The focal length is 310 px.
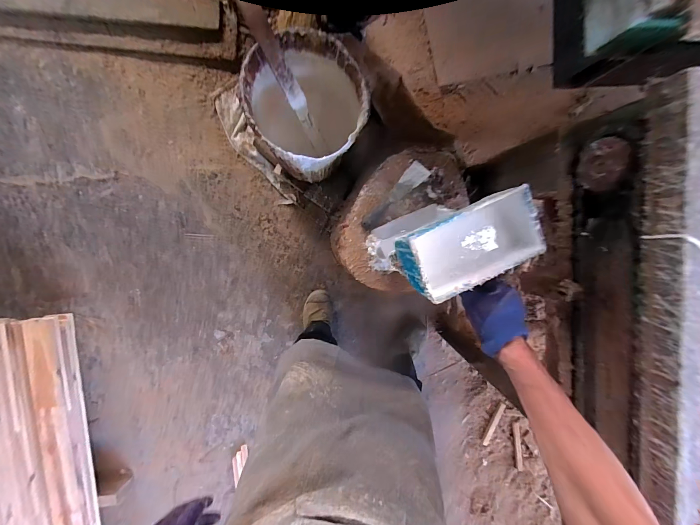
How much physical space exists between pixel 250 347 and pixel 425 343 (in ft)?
2.221

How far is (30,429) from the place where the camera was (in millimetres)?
925

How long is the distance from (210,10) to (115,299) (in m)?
1.083

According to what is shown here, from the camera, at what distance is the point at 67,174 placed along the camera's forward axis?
1079 millimetres

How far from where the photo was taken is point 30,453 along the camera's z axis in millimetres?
925

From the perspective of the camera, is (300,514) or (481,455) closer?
(300,514)

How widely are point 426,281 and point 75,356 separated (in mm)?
1235

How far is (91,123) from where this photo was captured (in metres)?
1.079

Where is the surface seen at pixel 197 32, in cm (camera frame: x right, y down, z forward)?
(-53.8, -81.0, 107.7)

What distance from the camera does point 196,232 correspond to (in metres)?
1.109

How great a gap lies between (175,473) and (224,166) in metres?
1.205

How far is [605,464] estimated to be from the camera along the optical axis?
322mm

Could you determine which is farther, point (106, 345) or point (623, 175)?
point (106, 345)

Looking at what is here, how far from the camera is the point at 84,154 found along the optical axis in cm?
108.6

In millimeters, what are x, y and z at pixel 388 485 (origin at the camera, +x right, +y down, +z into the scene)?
(65, 377, 517)

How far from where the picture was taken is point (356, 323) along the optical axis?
3.940 ft

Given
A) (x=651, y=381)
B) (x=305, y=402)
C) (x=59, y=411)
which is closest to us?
(x=651, y=381)

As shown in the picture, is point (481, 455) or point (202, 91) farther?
point (481, 455)

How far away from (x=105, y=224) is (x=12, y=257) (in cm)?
33.1

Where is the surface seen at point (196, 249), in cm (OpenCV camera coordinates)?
(-55.4, -4.6, 110.6)

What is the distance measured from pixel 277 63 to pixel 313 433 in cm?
78.9

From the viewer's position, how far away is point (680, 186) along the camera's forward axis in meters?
0.323

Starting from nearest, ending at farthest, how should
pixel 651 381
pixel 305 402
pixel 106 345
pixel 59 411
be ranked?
pixel 651 381, pixel 305 402, pixel 59 411, pixel 106 345
